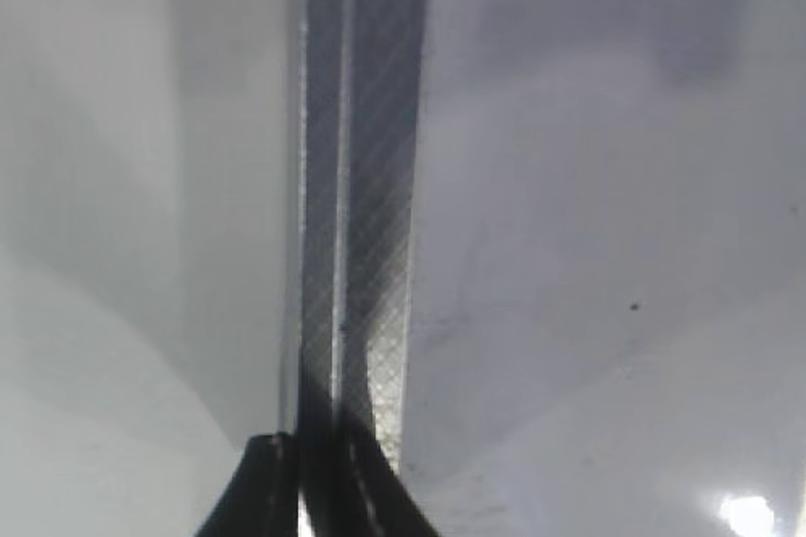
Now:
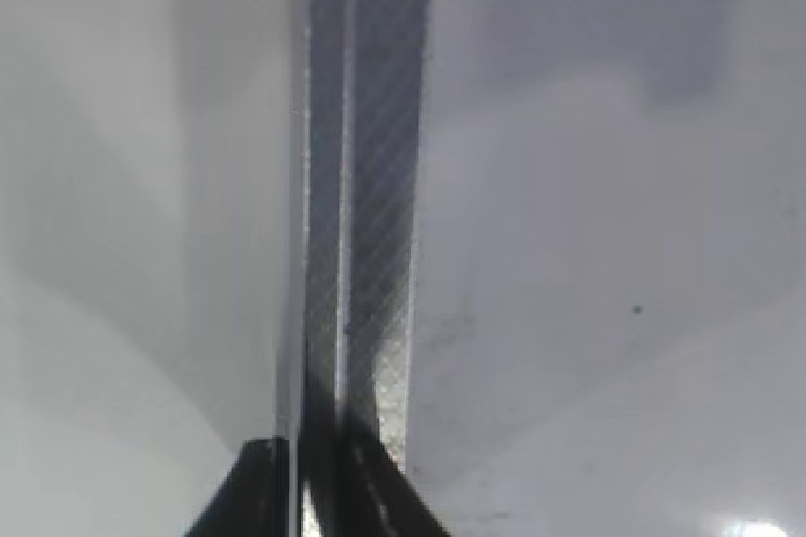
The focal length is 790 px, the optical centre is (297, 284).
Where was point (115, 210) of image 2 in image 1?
[106, 195]
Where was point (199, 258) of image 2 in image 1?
[192, 244]
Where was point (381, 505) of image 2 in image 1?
on the gripper
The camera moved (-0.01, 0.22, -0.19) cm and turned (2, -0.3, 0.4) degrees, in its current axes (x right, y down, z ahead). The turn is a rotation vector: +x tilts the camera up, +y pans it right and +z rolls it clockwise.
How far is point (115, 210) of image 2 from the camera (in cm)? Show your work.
Match in image 1: (106, 195)
Lens distortion: small
With the camera's turn undone = (106, 195) rotated by (-2, 0.3, -0.4) degrees = (110, 224)
Parallax in y = 224 - 210 = 14 px
Pixels from centre = 224 - 284 = -60 px
Depth = (focal length · move down - pixels from centre · move ahead) / parallax = (790 · 0.22 - (-60) · (-0.19)) / 14 = (173.8 - 11.4) / 14 = 162.4 / 14 = 11.6 cm
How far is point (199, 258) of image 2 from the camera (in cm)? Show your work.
Match in image 1: (192, 244)
Lens distortion: small
With the camera's turn undone = (192, 244) rotated by (-2, 0.3, -0.4) degrees = (196, 272)
Parallax in y = 272 - 258 = 14 px
Pixels from centre = 272 - 284 = -12 px
Depth = (focal length · move down - pixels from centre · move ahead) / parallax = (790 · 0.22 - (-12) · (-0.19)) / 14 = (173.8 - 2.28) / 14 = 171.52 / 14 = 12.3 cm
